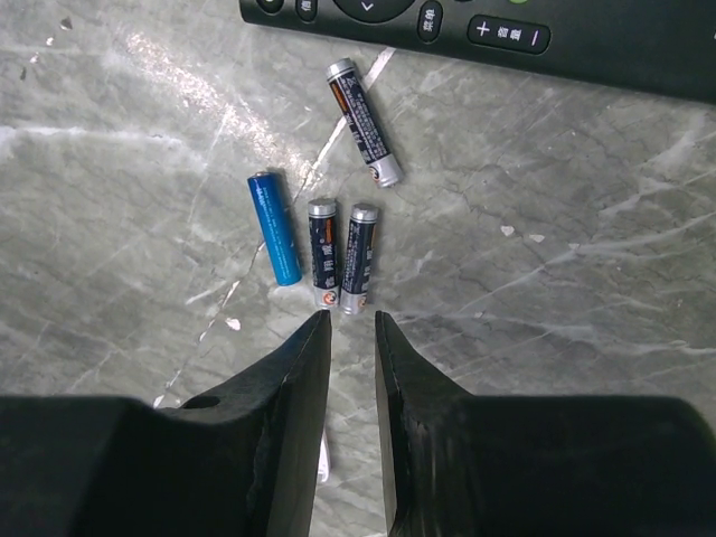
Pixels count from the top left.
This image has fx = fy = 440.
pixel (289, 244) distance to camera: 16.5 centimeters
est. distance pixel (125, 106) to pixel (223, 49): 4.6 centimeters
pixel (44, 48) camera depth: 16.1 centimeters
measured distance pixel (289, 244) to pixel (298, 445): 8.2 centimeters
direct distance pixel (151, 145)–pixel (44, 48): 5.0 centimeters
